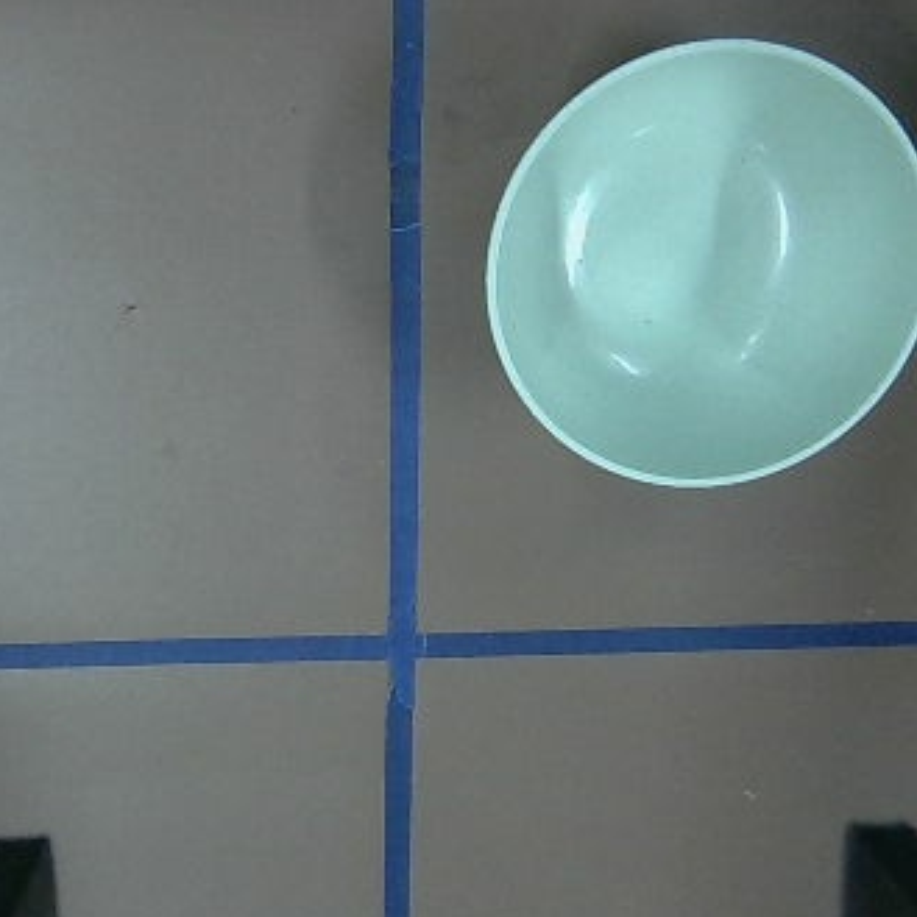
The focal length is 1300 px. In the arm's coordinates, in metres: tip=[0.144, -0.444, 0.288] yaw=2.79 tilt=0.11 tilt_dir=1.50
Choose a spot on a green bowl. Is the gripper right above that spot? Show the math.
Green bowl: at (714, 238)
Spot straight below the gripper: (354, 374)
Gap right in the picture ≈ 0.122 m
Gap up in the picture ≈ 0.045 m
Picture right, in the arm's axes = (cos(yaw), sin(yaw)) = (cos(2.79), sin(2.79)) = (-0.939, 0.344)
Picture up, in the arm's axes = (-sin(yaw), cos(yaw)) = (-0.344, -0.939)
Move = gap right * picture right + gap up * picture up = 0.122 * (-0.939, 0.344) + 0.045 * (-0.344, -0.939) = (-0.130, 0.000) m
Target = tip + move = (0.144, -0.444) + (-0.130, 0.000) = (0.014, -0.444) m
Distance to move = sqrt((-0.130)^2 + 0.000^2) = 0.130 m
Lined up (within 0.02 m)? 0.130 >= 0.02, so no
